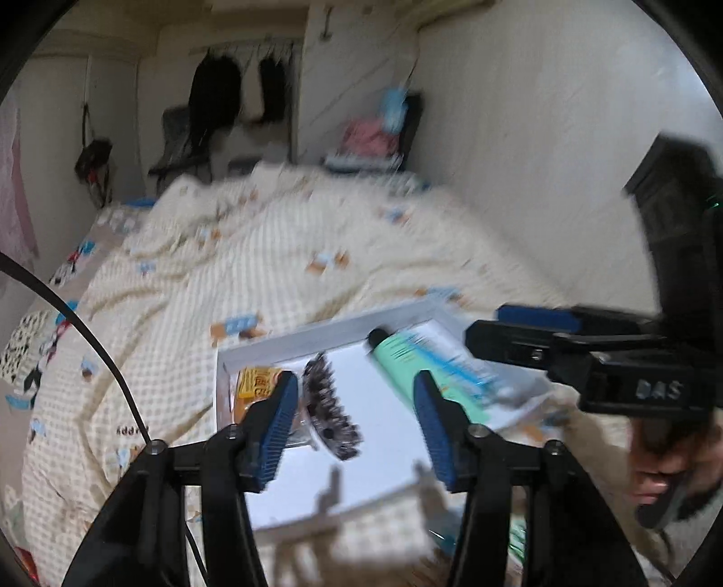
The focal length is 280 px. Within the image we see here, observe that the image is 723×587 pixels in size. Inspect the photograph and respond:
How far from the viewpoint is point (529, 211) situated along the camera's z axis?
743 mm

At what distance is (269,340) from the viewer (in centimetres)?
27.9

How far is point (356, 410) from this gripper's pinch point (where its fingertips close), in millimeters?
129

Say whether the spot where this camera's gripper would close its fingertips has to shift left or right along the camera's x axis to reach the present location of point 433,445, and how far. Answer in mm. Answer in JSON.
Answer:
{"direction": "right", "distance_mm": 25}

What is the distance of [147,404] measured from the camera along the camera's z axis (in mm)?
246

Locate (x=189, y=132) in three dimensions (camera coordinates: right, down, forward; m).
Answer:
(-1.310, -1.395, 1.582)

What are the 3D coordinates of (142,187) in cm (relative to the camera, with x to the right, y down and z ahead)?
(-194.9, -111.3, 182.0)

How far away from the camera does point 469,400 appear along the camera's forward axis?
0.23 metres

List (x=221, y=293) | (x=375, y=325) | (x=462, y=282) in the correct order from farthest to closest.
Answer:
(x=462, y=282) → (x=221, y=293) → (x=375, y=325)

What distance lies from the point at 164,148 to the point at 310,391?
2.60 m

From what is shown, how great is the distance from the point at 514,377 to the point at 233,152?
261.2 cm

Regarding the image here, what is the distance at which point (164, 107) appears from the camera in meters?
1.48

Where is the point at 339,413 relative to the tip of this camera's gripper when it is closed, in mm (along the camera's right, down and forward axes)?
(-12, 53, 89)

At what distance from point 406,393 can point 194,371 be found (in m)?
0.23

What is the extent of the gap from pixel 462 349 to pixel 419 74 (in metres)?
1.71

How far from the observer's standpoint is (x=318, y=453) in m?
0.20

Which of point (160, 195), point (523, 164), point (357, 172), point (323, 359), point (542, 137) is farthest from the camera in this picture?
point (160, 195)

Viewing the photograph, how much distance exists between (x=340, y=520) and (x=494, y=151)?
3.774ft

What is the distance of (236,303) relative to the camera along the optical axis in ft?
1.16

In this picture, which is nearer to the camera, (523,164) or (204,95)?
(523,164)

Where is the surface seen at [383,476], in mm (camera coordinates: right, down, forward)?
(23, 129, 186)

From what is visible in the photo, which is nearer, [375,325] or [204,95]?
[375,325]

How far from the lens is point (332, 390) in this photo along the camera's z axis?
0.25 metres

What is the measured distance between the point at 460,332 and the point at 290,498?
243mm

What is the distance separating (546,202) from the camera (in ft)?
2.19

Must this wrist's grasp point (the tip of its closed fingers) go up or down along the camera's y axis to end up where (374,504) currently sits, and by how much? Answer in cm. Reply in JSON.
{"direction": "down", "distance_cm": 8.6}
